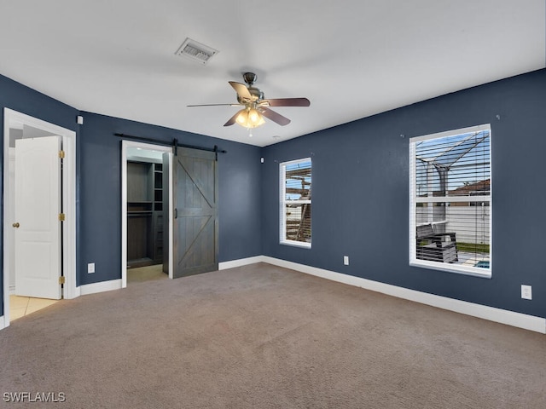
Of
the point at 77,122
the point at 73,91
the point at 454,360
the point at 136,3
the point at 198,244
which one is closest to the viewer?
the point at 136,3

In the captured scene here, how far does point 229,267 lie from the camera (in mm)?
5316

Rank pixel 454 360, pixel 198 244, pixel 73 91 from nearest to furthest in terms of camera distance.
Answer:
1. pixel 454 360
2. pixel 73 91
3. pixel 198 244

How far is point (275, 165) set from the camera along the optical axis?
18.3 feet

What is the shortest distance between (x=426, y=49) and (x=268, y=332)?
2.97m

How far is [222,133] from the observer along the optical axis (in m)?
4.86

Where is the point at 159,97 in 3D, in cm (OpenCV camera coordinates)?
(-142, -133, 326)

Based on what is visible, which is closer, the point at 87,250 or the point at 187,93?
the point at 187,93

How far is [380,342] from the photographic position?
2428mm

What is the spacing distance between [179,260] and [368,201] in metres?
3.34

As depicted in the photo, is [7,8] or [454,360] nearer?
[7,8]

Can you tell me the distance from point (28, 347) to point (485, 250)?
471cm

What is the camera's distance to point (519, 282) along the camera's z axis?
2.69 metres

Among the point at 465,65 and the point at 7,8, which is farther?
the point at 465,65

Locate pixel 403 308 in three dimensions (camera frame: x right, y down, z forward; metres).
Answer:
(1.59, 1.28, 3.21)

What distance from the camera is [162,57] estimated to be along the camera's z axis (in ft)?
7.75

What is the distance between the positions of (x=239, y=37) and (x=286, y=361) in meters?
2.63

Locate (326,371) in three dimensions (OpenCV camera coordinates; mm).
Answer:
(405, 1275, 1993)

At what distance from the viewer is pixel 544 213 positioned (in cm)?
257

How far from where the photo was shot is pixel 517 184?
271cm

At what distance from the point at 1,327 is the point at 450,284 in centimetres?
491

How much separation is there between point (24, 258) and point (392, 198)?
17.1ft

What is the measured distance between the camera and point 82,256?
3.74 metres
